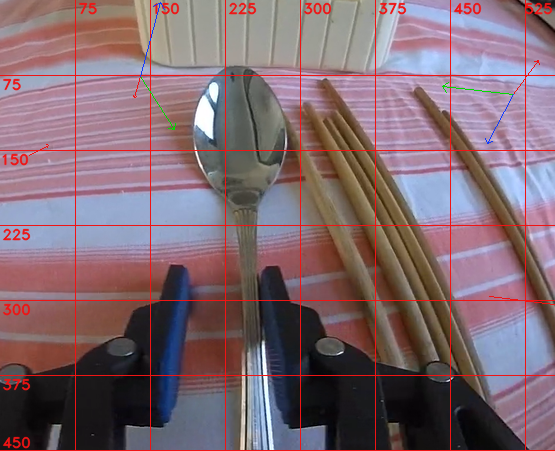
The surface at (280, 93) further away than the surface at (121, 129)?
yes

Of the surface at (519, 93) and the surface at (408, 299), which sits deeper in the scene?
surface at (519, 93)

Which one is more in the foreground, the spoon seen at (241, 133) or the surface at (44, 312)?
surface at (44, 312)

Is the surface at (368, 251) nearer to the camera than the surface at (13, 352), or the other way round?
surface at (13, 352)

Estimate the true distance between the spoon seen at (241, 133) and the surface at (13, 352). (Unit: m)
0.123

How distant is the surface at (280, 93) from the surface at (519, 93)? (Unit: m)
0.199

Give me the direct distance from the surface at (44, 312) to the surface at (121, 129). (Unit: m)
0.095

